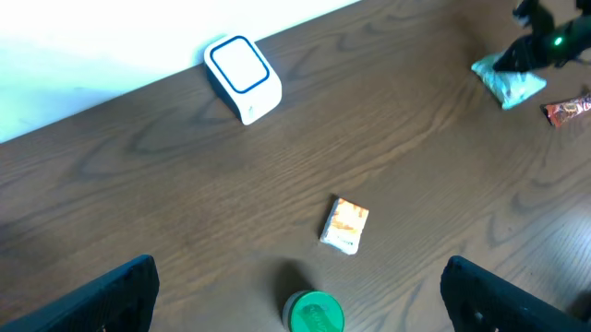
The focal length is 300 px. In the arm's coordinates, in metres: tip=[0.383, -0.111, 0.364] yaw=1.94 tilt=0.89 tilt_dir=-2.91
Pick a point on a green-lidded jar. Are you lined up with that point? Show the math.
Green-lidded jar: pixel (312, 310)
Spot straight below the gripper: (254, 293)
Offset right in the image ≈ 0.067 m
Offset up in the image ≈ -0.020 m
Image right, in the arm's axes = (cos(yaw), sin(yaw)) = (cos(1.94), sin(1.94)) = (-0.361, 0.933)
Image up, in the arm's axes = (-sin(yaw), cos(yaw)) = (-0.933, -0.361)
Move = offset right × image right + offset up × image up = 0.067 × (-0.361, 0.933) + (-0.020) × (-0.933, -0.361) = (-0.006, 0.070) m
New position = tip + move = (0.383, -0.111) + (-0.006, 0.070) = (0.377, -0.041) m
Distance to move = √((-0.006)² + 0.070²) = 0.070 m
Lined up (within 0.02 m)? 0.070 ≥ 0.02, so no
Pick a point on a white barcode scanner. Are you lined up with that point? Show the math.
White barcode scanner: pixel (243, 77)
Spot straight below the gripper: (254, 293)
Offset right in the image ≈ -0.041 m
Offset up in the image ≈ 0.316 m
Image right, in the arm's axes = (cos(yaw), sin(yaw)) = (cos(1.94), sin(1.94)) = (-0.361, 0.933)
Image up, in the arm's axes = (-sin(yaw), cos(yaw)) = (-0.933, -0.361)
Move = offset right × image right + offset up × image up = -0.041 × (-0.361, 0.933) + 0.316 × (-0.933, -0.361) = (-0.280, -0.152) m
New position = tip + move = (0.383, -0.111) + (-0.280, -0.152) = (0.103, -0.263) m
Distance to move = √((-0.280)² + (-0.152)²) = 0.319 m
Lined up (within 0.02 m)? 0.319 ≥ 0.02, so no
